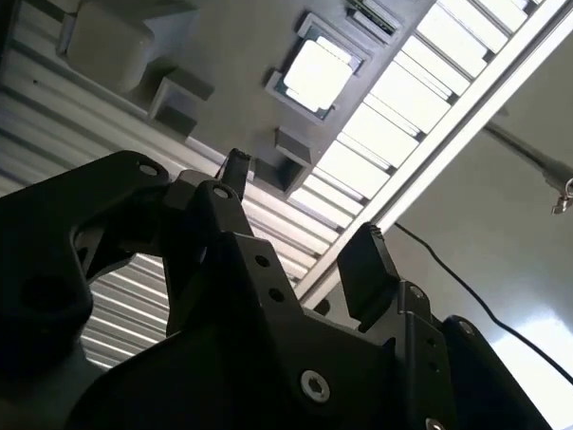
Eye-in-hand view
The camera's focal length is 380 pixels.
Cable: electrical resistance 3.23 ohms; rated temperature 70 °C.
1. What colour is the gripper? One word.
Black
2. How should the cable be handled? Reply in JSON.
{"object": "cable", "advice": ["grip it gently", "avoid sharp bends", "do not pull hard on it"]}
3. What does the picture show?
A black robotic gripper reaches toward a grey panel with a bright square fitting and raised blocks, beside a ribbed metallic surface and a dark cable.
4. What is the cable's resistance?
The cable's resistance is 3.23 ohms.
5. How much farther off is the spot at pixel (522, 247) than the spot at pixel (337, 244)? Tell me briefly.
38.0 in.
6. Check whether the distance from the camera to the spot at pixel (412, 96) exceeds 5.6 in. Answer yes or no.
yes
7. Is the spot at pixel (326, 11) more than 24 in from where the picture was taken? Answer yes or no.
no
8. What depth does the camera see the point located at (319, 74) at? Tell me briefly.
It's 11.2 in away.
